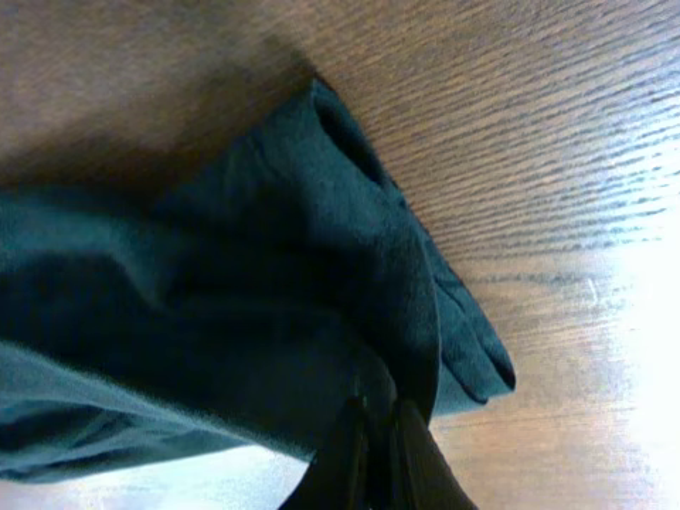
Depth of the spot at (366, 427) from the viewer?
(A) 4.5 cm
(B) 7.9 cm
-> B
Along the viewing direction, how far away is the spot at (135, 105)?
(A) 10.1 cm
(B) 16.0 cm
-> B
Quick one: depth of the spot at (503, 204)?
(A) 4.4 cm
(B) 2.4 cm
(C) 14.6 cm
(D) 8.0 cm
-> C
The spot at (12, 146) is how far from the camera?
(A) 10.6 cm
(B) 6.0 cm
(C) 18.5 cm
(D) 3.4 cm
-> C
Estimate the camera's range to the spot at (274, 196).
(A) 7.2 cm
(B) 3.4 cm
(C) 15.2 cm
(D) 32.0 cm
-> C
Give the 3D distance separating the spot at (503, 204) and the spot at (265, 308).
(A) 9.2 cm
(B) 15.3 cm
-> A
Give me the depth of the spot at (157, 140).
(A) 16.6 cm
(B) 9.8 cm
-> A
